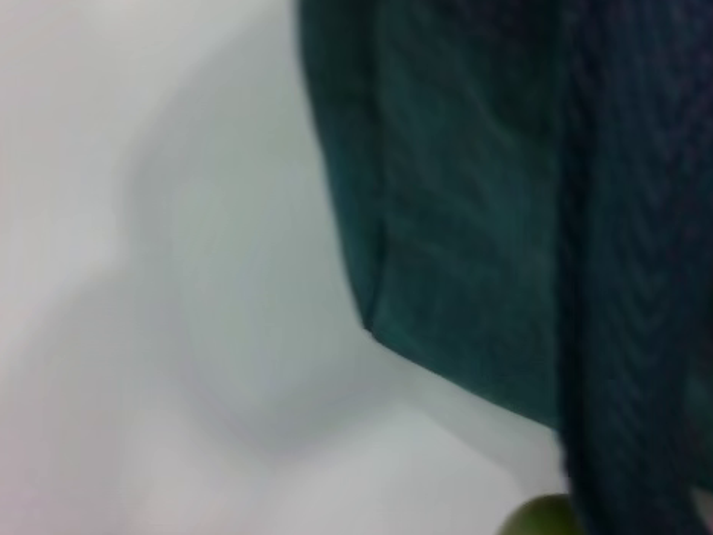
the spot at pixel (198, 38) or the spot at pixel (49, 444) in front = spot at pixel (49, 444)
the spot at pixel (26, 240) or the spot at pixel (427, 461) in front = spot at pixel (427, 461)
camera depth of the spot at pixel (175, 485) (centimeters) = 26.0
the spot at pixel (5, 404) range from camera (centimeters) = 27.5
the spot at pixel (180, 188) distance to camera (centimeters) = 29.1
